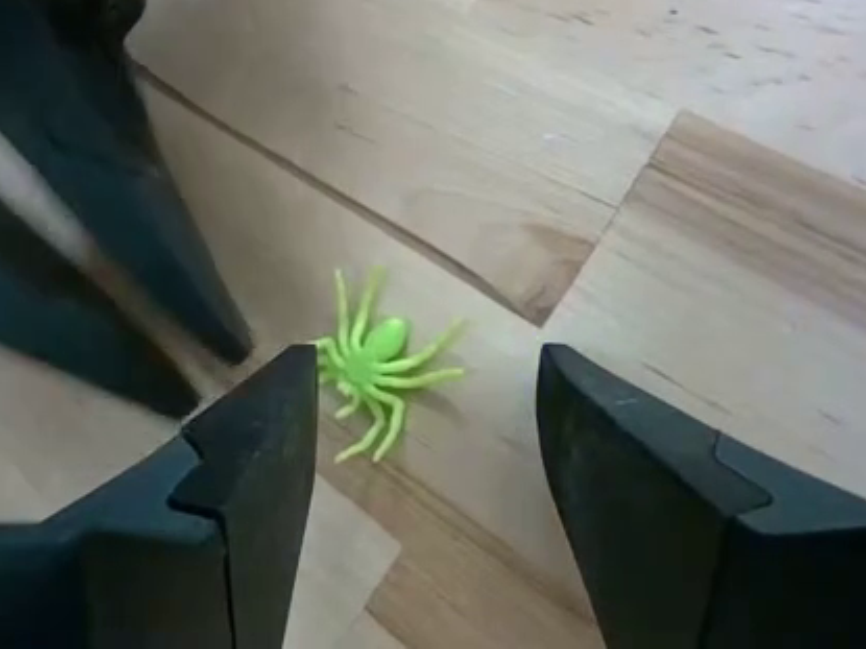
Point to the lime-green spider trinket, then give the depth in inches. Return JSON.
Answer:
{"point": [378, 368], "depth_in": 4.9}
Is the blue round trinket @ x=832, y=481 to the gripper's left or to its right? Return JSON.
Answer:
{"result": null}
